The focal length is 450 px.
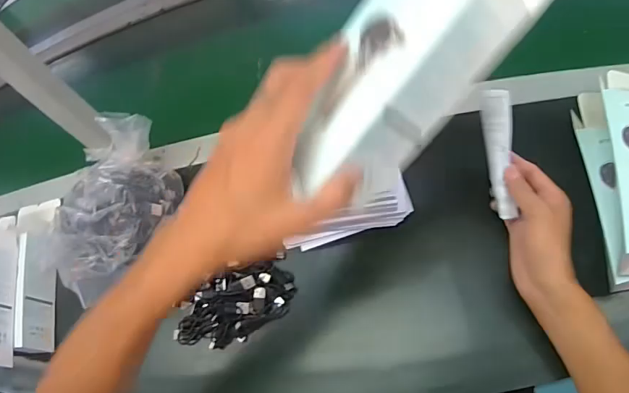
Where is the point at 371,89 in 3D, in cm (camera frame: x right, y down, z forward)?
(3.3, -6.2, 25.3)

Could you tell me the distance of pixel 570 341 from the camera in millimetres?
318

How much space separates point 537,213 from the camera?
0.355 m

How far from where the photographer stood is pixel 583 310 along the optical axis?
1.025 feet

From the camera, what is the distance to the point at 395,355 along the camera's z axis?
42.6cm

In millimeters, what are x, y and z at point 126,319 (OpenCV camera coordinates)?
(-121, 79, 261)

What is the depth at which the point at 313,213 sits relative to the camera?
0.822 ft

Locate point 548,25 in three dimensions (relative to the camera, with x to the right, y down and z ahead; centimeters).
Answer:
(34.0, -25.0, 55.0)

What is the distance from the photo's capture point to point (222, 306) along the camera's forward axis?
1.488 feet

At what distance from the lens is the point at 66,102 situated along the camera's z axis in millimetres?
419

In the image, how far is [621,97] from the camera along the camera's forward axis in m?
0.331

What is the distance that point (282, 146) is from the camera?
25.3 cm
